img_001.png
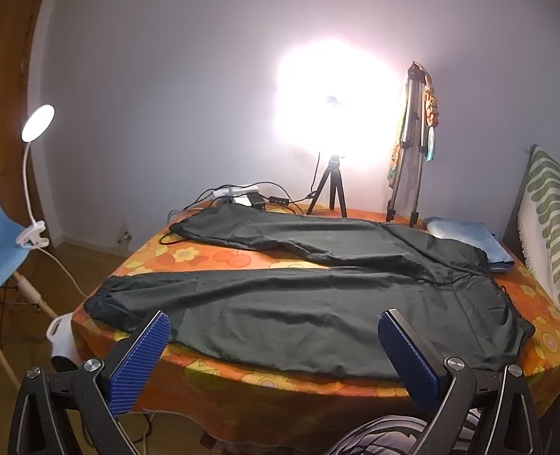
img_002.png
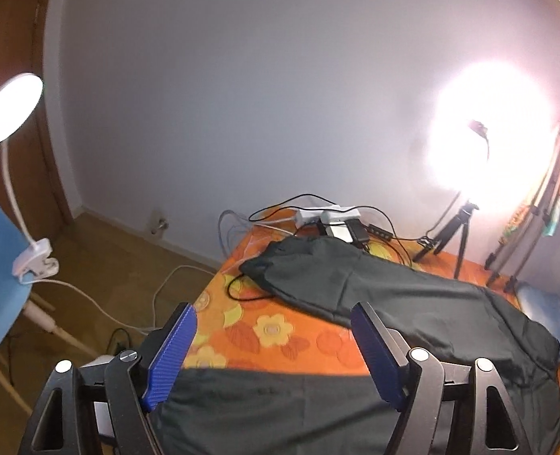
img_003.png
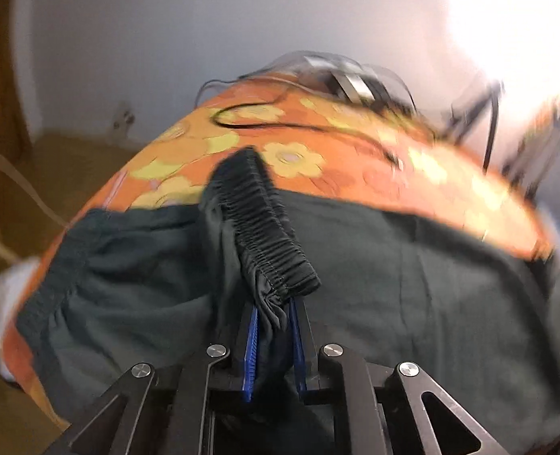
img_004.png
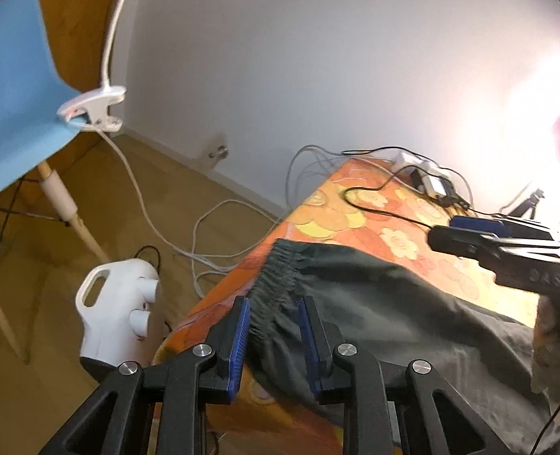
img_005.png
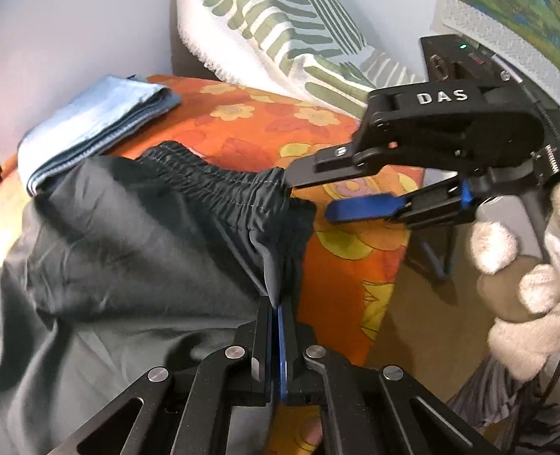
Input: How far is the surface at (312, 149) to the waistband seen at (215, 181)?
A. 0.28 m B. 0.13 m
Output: B
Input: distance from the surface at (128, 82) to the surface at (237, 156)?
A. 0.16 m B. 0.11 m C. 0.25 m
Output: C
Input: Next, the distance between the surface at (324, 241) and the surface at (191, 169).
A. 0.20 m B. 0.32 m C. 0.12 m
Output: C
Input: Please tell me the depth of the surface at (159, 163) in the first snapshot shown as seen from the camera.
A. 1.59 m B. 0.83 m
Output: B
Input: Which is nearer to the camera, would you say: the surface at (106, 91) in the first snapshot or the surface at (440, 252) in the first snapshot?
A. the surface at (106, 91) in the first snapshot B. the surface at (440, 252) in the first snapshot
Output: B
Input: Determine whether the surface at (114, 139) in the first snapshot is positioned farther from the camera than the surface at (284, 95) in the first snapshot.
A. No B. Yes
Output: B
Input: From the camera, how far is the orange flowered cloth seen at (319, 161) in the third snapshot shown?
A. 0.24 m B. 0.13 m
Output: A
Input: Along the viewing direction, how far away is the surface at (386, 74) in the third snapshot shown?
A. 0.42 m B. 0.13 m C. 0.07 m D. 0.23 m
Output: A
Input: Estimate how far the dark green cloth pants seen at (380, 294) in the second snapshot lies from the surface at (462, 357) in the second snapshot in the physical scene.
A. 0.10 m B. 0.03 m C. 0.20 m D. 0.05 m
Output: C
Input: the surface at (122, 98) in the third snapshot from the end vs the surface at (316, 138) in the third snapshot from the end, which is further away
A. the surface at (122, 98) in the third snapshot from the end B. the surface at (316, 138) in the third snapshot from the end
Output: A
